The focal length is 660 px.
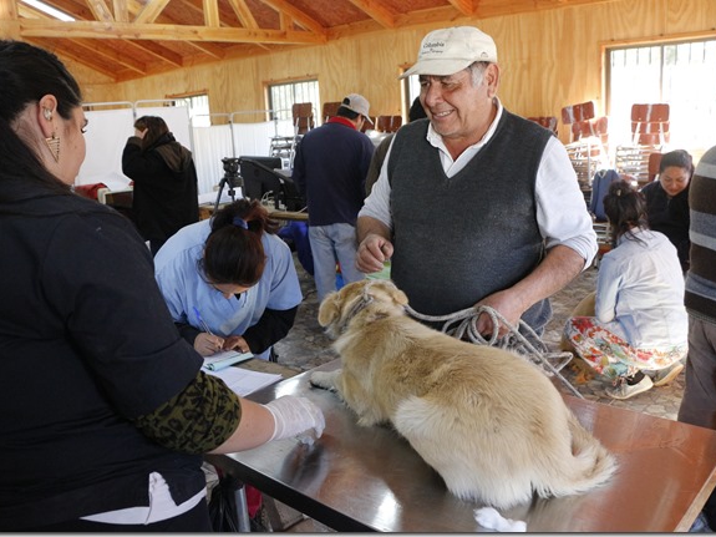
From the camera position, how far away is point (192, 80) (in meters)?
17.4

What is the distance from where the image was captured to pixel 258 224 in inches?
101

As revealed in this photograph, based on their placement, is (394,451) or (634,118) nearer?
(394,451)

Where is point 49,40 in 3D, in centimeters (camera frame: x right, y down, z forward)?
(-820, -605, 1738)

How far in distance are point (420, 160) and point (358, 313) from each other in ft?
2.22

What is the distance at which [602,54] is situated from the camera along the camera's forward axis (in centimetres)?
1013

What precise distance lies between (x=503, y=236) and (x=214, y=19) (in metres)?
11.6

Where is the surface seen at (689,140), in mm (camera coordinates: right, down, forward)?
(4790, -1855, 9498)

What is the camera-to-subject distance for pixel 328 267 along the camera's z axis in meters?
5.39

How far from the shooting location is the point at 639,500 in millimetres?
1323

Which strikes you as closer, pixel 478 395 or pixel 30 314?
pixel 30 314

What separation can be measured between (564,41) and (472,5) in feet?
5.71

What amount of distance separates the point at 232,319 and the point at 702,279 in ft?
5.76

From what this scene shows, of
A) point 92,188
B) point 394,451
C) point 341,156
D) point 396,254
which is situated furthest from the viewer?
point 92,188

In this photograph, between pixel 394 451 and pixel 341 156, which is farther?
pixel 341 156

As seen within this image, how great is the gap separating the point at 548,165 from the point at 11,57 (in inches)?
56.2

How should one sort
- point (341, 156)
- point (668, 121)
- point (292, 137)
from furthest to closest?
point (292, 137)
point (668, 121)
point (341, 156)

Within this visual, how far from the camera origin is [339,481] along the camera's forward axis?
1.46m

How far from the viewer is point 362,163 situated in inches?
204

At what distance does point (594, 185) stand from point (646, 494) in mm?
6282

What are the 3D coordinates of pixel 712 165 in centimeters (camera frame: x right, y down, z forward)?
(115, -34, 213)

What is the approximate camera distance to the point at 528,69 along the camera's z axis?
1095cm

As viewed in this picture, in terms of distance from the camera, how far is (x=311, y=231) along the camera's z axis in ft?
17.5
